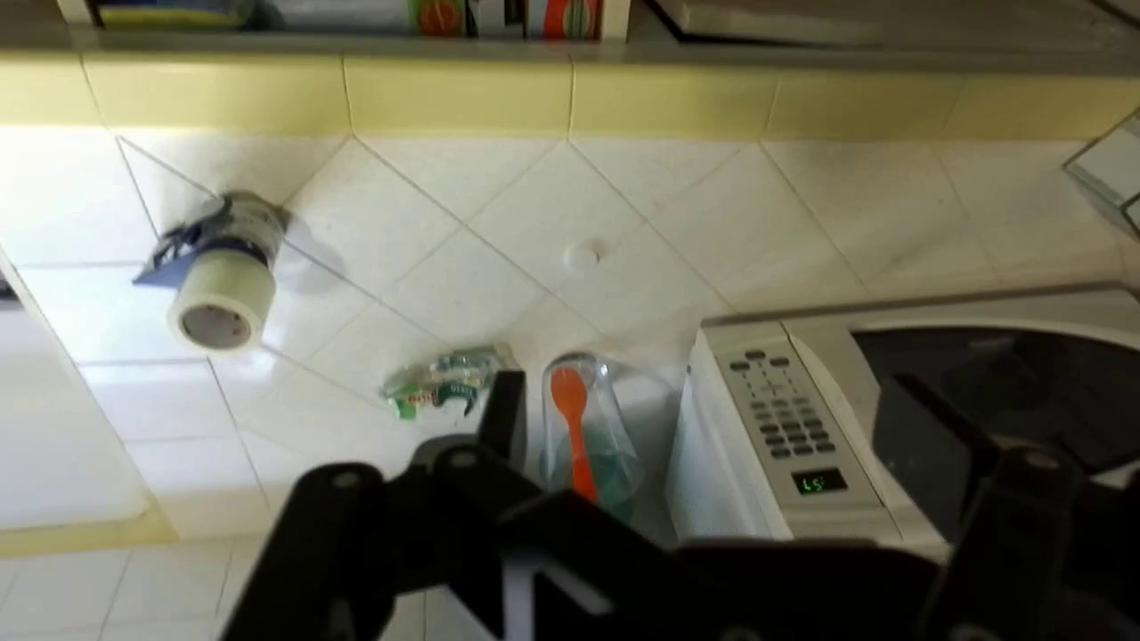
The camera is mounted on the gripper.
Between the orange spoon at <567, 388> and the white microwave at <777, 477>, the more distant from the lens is the orange spoon.
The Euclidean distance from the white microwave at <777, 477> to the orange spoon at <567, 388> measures 22.1 centimeters.
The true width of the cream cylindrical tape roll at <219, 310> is 5.6 centimeters.
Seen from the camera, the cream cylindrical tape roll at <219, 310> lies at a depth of 43.4 centimeters.
